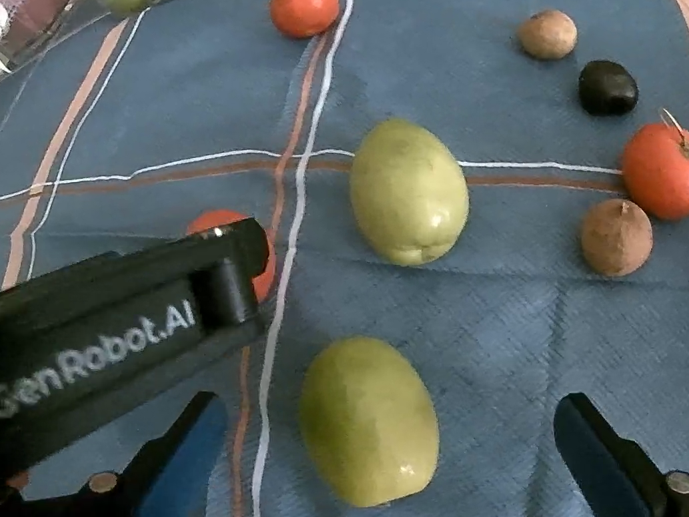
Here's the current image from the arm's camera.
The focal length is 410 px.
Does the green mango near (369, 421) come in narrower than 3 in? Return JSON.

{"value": true}

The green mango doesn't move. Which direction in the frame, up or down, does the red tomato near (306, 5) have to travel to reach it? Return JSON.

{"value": "down"}

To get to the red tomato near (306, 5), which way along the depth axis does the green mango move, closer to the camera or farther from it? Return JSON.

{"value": "farther"}

